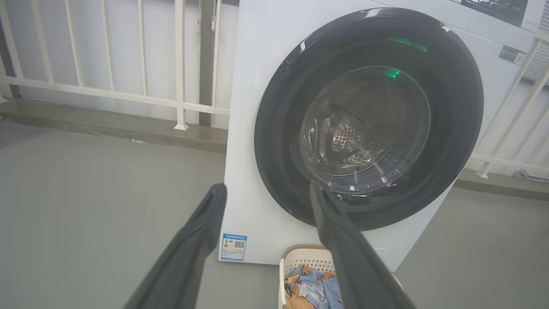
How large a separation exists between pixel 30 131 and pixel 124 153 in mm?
576

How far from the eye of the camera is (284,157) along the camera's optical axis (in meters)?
0.45

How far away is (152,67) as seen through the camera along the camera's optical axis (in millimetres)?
1135

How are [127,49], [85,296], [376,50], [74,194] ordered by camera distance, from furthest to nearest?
[127,49] > [74,194] > [85,296] > [376,50]

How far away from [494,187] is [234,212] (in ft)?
5.57

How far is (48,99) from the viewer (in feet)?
4.02

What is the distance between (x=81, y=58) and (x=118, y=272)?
1.14 metres

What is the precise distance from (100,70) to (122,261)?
1.04 metres

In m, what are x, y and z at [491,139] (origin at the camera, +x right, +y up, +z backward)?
(1.382, 0.042, -1.281)

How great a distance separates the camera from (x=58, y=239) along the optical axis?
59.5 cm

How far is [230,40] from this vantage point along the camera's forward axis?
1.08 meters

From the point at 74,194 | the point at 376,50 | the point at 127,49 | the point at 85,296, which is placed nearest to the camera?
the point at 376,50

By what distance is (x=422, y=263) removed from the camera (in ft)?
2.45

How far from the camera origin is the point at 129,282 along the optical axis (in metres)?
0.53

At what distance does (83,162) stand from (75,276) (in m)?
0.62

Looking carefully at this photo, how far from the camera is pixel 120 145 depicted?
1.14 meters

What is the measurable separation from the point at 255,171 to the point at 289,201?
0.336 feet

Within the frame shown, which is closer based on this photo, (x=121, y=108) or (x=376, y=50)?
(x=376, y=50)

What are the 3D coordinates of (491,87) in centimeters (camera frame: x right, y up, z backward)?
(46.2, 12.4, -42.6)

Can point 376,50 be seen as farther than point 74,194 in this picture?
No

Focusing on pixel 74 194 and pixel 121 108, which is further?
pixel 121 108

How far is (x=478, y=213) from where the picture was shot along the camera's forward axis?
110.9cm

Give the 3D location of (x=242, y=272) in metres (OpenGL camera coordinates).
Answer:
(-0.084, -0.364, -0.612)
